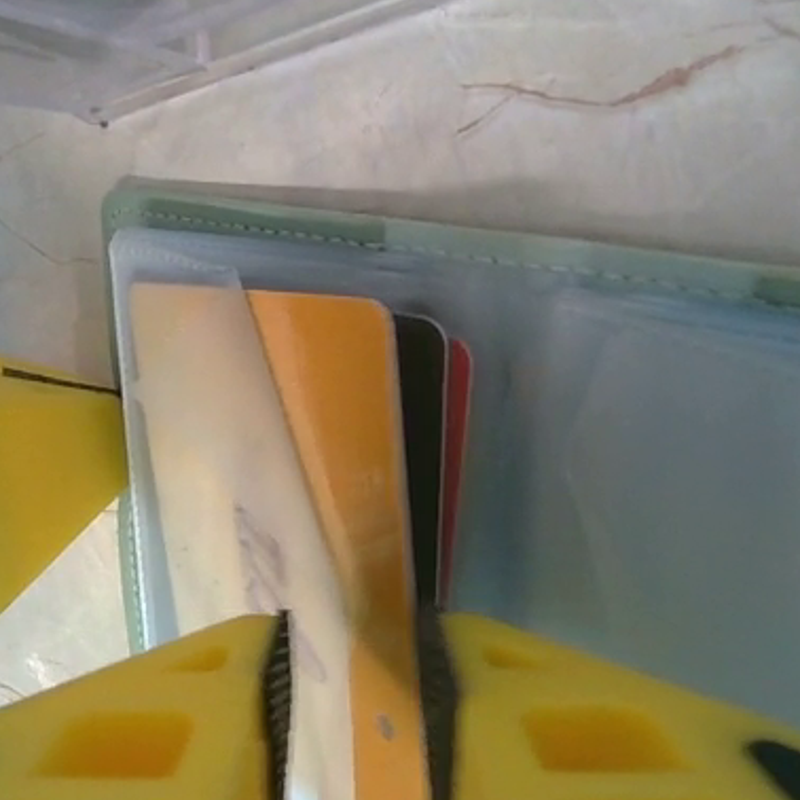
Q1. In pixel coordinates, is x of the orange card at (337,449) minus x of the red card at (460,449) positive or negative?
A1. Negative.

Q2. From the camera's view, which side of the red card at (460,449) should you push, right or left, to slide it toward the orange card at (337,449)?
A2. Right.

